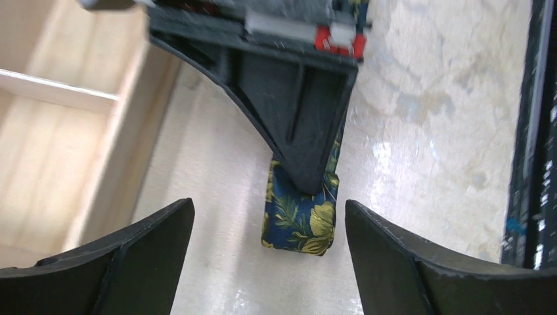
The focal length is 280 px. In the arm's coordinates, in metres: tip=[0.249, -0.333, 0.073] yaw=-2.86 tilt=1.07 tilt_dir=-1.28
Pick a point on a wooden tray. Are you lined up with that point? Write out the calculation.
Wooden tray: pixel (87, 78)
Going straight down, the gripper lands at: (269, 206)
Offset right in the picture: about -0.146 m
Offset up in the picture: about 0.100 m
Picture right, in the arm's axes = (cos(yaw), sin(yaw)) = (cos(-2.86), sin(-2.86)) = (-0.961, -0.278)
Picture up, in the arm's axes = (-sin(yaw), cos(yaw)) = (0.278, -0.961)
Move = offset right * picture right + offset up * picture up = -0.146 * (-0.961, -0.278) + 0.100 * (0.278, -0.961) = (0.168, -0.056) m
Target = tip + move = (0.249, -0.333) + (0.168, -0.056) = (0.417, -0.389) m
Length of the move = sqrt(0.168^2 + (-0.056)^2) = 0.177 m
Lined up (within 0.02 m)? 0.177 >= 0.02, so no
